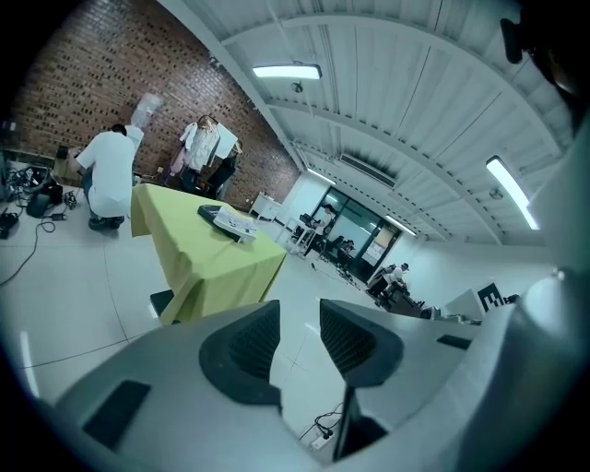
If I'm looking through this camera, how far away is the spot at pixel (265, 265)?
2.1 feet
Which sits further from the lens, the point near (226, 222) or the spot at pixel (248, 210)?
the spot at pixel (248, 210)
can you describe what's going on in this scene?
it's a wide fisheye view of a workshop-like room with a curved metal ceiling, a brick wall and pale floor tiles. several people are around the room, some by the wall and others working further back. a cloth-covered table stands near the gripper, and there are cables and equipment on the floor to the left.
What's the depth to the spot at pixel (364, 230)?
16.3 feet
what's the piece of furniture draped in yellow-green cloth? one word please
table
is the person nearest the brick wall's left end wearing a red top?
no, it's a white one
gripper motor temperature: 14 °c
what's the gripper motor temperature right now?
the gripper motor is at 14 °c.
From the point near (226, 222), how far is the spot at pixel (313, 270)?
9.8 feet
